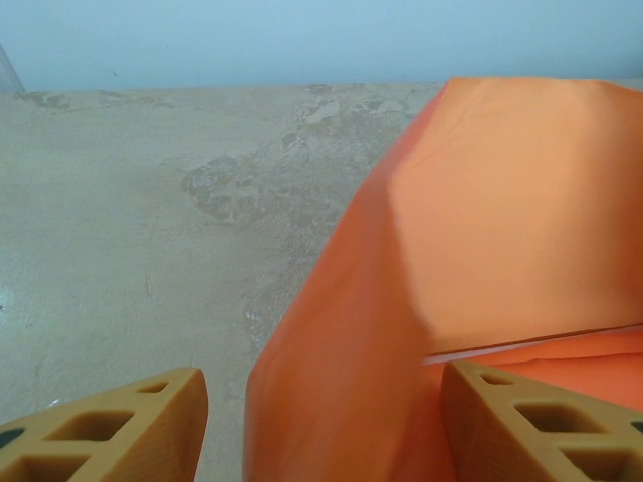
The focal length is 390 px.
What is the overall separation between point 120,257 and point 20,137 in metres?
0.174

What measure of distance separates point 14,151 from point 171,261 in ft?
0.617

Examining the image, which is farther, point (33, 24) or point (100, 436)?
point (33, 24)

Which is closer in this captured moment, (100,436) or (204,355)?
(100,436)

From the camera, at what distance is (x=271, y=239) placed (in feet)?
1.000

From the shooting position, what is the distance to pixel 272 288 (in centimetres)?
27.8

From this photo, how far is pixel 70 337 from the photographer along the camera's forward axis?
0.241 meters

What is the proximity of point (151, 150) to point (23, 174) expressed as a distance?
101mm

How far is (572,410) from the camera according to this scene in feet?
0.226

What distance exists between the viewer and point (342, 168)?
36.3 cm

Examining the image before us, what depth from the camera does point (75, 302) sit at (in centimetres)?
25.6

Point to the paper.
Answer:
[482,201]

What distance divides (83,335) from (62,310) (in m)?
0.025

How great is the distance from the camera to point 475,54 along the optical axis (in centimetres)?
52.0

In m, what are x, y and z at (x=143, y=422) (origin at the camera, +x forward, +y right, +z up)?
(0.066, -0.030, -0.031)

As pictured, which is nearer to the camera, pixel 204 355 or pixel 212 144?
pixel 204 355

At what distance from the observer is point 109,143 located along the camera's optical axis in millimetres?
352

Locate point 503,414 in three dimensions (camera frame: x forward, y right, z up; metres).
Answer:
(0.066, 0.032, -0.030)
